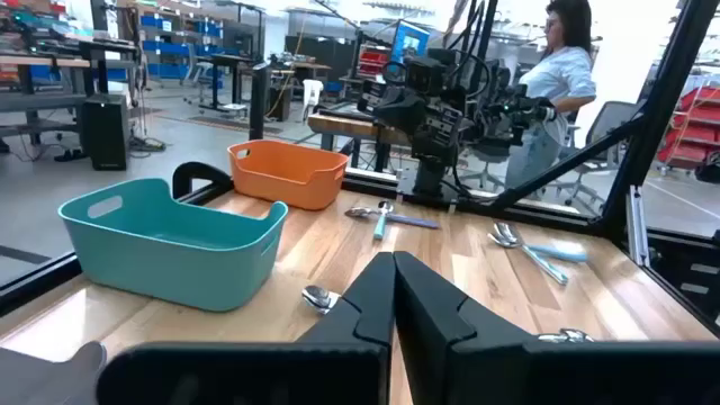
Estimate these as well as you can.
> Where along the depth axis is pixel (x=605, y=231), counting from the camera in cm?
70.4
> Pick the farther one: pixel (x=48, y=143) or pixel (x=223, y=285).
pixel (x=48, y=143)
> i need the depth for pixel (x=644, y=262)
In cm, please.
61.0
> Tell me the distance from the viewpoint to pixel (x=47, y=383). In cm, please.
20.8
